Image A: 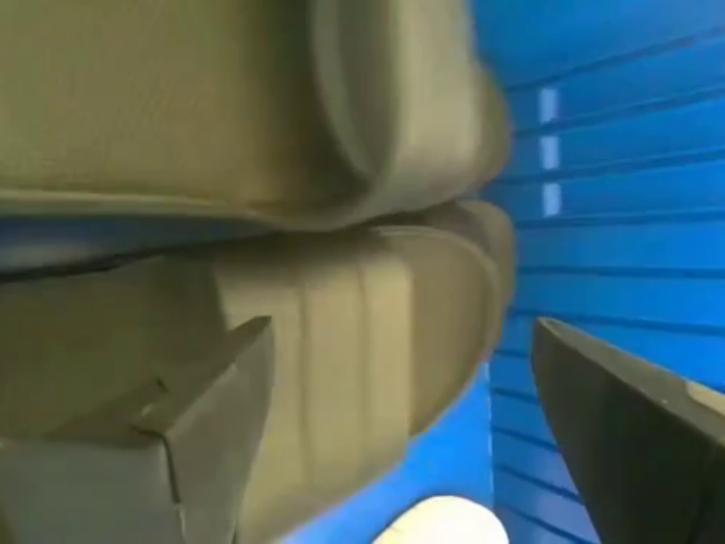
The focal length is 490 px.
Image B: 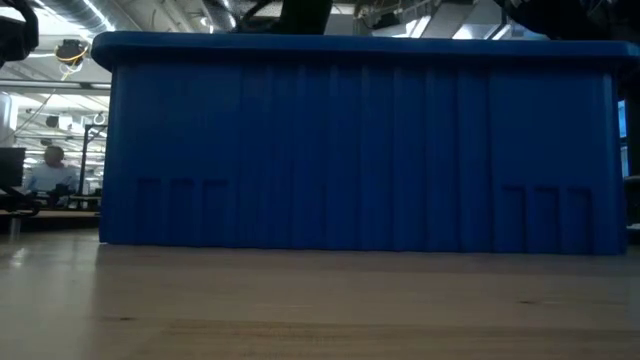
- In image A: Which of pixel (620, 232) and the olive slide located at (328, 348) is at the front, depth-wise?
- the olive slide located at (328, 348)
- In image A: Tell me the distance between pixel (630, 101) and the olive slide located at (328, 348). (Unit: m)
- ~0.237 meters
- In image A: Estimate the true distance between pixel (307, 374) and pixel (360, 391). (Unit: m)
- ~0.026 meters
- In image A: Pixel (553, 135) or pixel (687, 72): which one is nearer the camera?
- pixel (687, 72)
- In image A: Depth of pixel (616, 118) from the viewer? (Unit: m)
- ~0.289 meters
